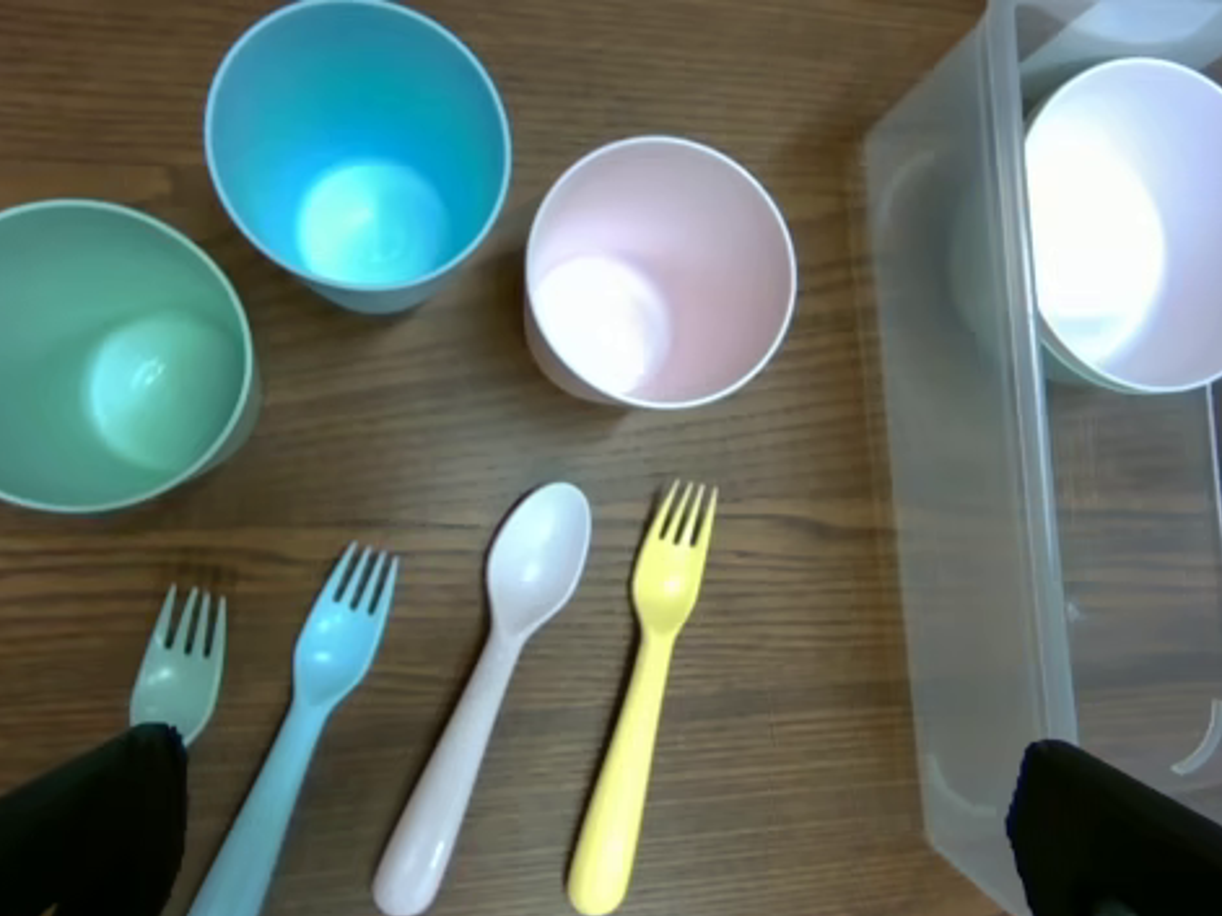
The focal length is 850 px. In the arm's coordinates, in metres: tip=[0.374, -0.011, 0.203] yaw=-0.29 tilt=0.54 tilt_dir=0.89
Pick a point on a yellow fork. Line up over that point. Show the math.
Yellow fork: at (681, 533)
Where the gripper would land: (471, 584)
Gap right in the picture ≈ 0.078 m
Gap up in the picture ≈ 0.019 m
Picture right, in the arm's axes = (cos(yaw), sin(yaw)) = (cos(-0.29), sin(-0.29)) = (0.958, -0.286)
Picture up, in the arm's axes = (-sin(yaw), cos(yaw)) = (0.286, 0.958)
Move = gap right × picture right + gap up × picture up = 0.078 × (0.958, -0.286) + 0.019 × (0.286, 0.958) = (0.080, -0.004) m
Target = tip + move = (0.374, -0.011) + (0.080, -0.004) = (0.454, -0.015) m
Distance to move = √(0.080² + (-0.004)²) = 0.080 m
Lined up to begin with (within 0.02 m)? 0.080 ≥ 0.02, so no
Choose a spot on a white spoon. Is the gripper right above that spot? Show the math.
White spoon: at (540, 546)
Where the gripper would land: (471, 584)
Gap right in the picture ≈ 0.024 m
Gap up in the picture ≈ 0.014 m
Picture right, in the arm's axes = (cos(yaw), sin(yaw)) = (cos(-0.29), sin(-0.29)) = (0.958, -0.286)
Picture up, in the arm's axes = (-sin(yaw), cos(yaw)) = (0.286, 0.958)
Move = gap right × picture right + gap up × picture up = 0.024 × (0.958, -0.286) + 0.014 × (0.286, 0.958) = (0.027, 0.007) m
Target = tip + move = (0.374, -0.011) + (0.027, 0.007) = (0.401, -0.004) m
Distance to move = √(0.027² + 0.007²) = 0.028 m
Lined up (within 0.02 m)? 0.028 ≥ 0.02, so no
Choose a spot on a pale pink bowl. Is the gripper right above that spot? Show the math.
Pale pink bowl: at (662, 271)
Where the gripper would land: (471, 584)
Gap right in the picture ≈ 0.065 m
Gap up in the picture ≈ 0.112 m
Picture right, in the arm's axes = (cos(yaw), sin(yaw)) = (cos(-0.29), sin(-0.29)) = (0.958, -0.286)
Picture up, in the arm's axes = (-sin(yaw), cos(yaw)) = (0.286, 0.958)
Move = gap right × picture right + gap up × picture up = 0.065 × (0.958, -0.286) + 0.112 × (0.286, 0.958) = (0.094, 0.089) m
Target = tip + move = (0.374, -0.011) + (0.094, 0.089) = (0.468, 0.078) m
Distance to move = √(0.094² + 0.089²) = 0.129 m
Lined up (within 0.02 m)? 0.129 ≥ 0.02, so no
